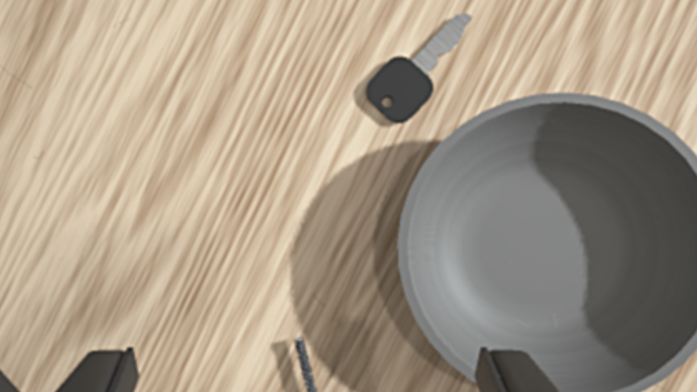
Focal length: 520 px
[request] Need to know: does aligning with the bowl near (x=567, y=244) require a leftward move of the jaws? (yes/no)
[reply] No
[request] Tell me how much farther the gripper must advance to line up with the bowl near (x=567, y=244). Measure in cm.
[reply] 7.7
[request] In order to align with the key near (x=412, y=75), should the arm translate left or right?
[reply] right
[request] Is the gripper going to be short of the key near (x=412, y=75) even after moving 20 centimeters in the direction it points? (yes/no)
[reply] No
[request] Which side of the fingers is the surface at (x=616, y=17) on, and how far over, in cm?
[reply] right 10.6
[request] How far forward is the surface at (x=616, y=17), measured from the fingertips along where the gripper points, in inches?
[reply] 4.7
